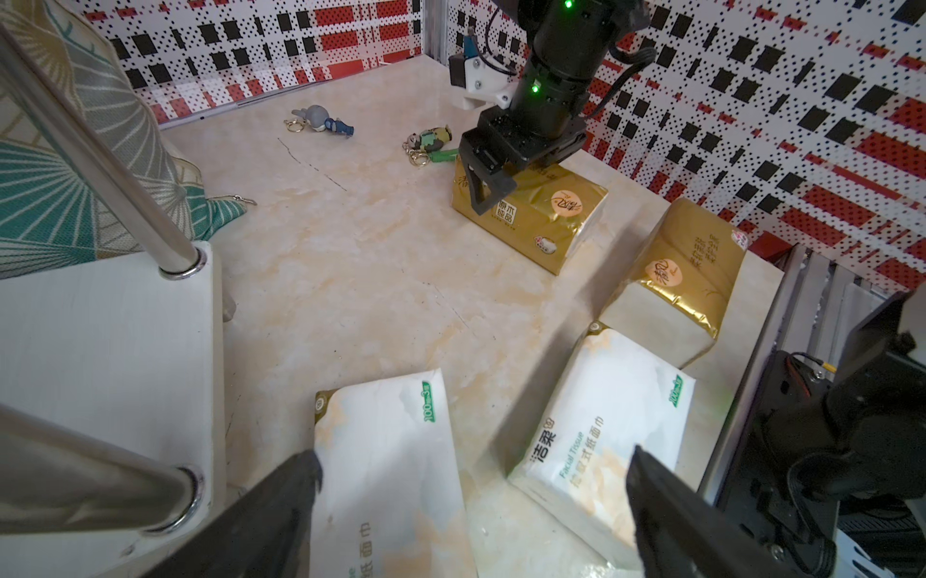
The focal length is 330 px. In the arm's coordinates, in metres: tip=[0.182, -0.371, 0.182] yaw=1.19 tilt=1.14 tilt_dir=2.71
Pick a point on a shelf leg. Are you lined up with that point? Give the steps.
Shelf leg: at (100, 150)
Spot straight below the gripper: (445, 512)
Offset right in the picture ≈ -0.197 m
Offset up in the picture ≈ 0.141 m
Picture right, in the arm's axes = (cos(yaw), sin(yaw)) = (cos(1.19), sin(1.19)) = (0.372, 0.928)
Picture up, in the arm's axes = (-sin(yaw), cos(yaw)) = (-0.928, 0.372)
Move = offset right · picture right + offset up · picture up = -0.197 · (0.372, 0.928) + 0.141 · (-0.928, 0.372) = (-0.204, -0.130) m
Goal = tip + move = (0.182, -0.371) + (-0.204, -0.130) = (-0.022, -0.501) m
Length of the move = √((-0.204)² + (-0.130)²) = 0.242 m
Lined up (within 0.02 m)? 0.242 ≥ 0.02, so no
